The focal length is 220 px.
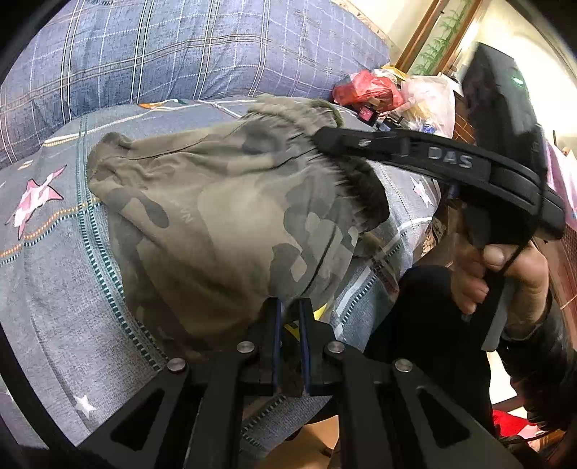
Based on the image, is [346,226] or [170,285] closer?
[170,285]

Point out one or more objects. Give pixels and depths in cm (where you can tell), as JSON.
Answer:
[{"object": "grey patterned bed sheet", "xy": [54, 281]}, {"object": "elastic waistband", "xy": [361, 183], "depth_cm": 13.5}, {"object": "camouflage pants", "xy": [224, 223], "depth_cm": 11.2}]

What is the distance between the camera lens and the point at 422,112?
49.4 centimetres

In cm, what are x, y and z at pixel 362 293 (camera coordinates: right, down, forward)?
(7.5, 4.5, 20.6)

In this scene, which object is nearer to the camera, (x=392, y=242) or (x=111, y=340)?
(x=111, y=340)

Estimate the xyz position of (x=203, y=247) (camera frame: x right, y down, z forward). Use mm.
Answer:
(-42, 0, 107)

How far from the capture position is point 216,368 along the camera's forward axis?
62 mm

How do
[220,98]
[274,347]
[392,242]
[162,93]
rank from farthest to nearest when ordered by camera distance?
[220,98], [162,93], [392,242], [274,347]

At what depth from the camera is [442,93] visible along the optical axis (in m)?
0.46

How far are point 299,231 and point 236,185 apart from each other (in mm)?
46

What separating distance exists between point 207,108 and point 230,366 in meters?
0.39

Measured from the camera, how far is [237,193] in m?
0.12

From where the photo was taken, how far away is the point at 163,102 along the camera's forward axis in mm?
307

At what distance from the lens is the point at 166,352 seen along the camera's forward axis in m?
0.11

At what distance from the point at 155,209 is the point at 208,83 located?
1.445 feet

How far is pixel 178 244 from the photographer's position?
0.343 feet

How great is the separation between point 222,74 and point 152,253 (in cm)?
48.1

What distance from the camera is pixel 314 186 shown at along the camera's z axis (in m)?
0.13
